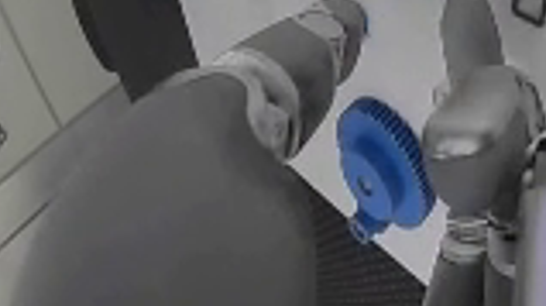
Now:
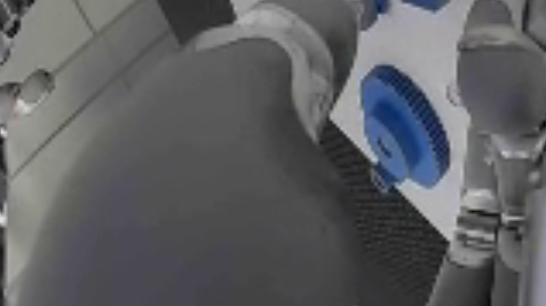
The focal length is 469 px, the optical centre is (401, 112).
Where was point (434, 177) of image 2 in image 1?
[419, 215]
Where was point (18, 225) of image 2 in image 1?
out of view
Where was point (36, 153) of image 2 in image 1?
out of view
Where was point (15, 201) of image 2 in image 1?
out of view
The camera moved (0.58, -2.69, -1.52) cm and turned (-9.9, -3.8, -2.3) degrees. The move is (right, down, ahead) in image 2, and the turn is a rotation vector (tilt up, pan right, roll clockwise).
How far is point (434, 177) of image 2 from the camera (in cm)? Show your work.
In image 1: (419, 215)
Lens distortion: too large to triangulate
Depth by eye ≈ 24.6 cm
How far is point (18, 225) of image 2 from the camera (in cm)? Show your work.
In image 1: out of view, so can't triangulate
Depth by eye ≈ 167.9 cm
